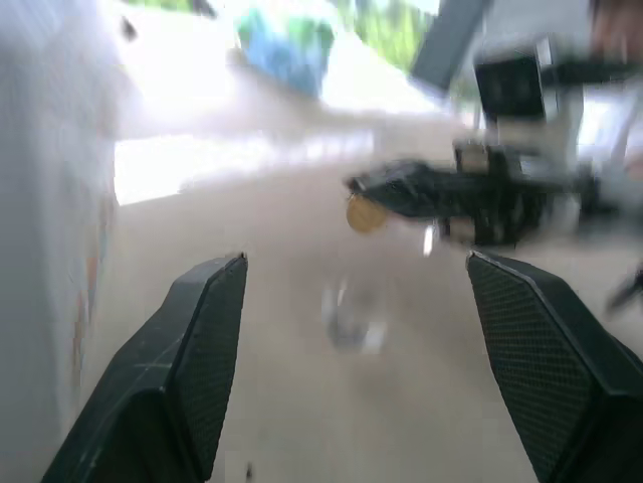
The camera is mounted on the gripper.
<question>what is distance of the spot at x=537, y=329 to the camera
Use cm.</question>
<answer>Its depth is about 7.0cm.</answer>
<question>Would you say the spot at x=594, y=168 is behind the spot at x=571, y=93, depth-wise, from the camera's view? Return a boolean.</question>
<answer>true</answer>
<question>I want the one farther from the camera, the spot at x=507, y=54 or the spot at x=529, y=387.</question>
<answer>My answer is the spot at x=507, y=54.</answer>
